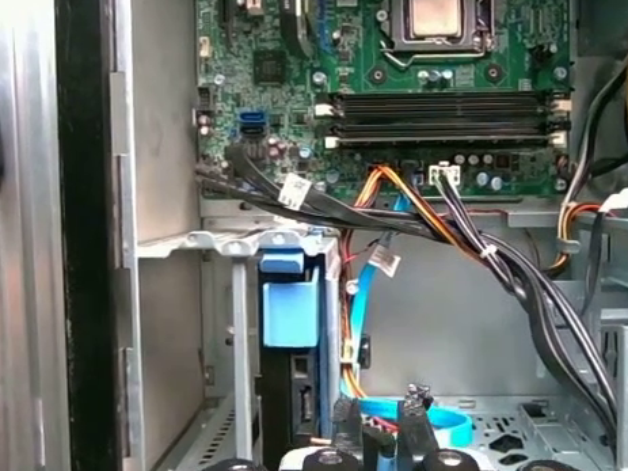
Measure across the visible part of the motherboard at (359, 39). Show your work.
Real span ≈ 24.2 cm
Edge pixels: (198, 39), (568, 39)
Span in the image = 568 − 198 = 370 px
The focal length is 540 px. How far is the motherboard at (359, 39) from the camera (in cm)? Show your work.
Depth = focal length × real span ÷ span in the image = 540 × 24.2 ÷ 370 = 35.3 cm
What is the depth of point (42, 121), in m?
0.377
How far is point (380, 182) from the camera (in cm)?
32.2
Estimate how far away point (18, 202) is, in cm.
38.1
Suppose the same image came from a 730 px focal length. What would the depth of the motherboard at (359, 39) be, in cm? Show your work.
Depth = focal length × real span ÷ span in the image = 730 × 24.2 ÷ 370 = 47.7 cm
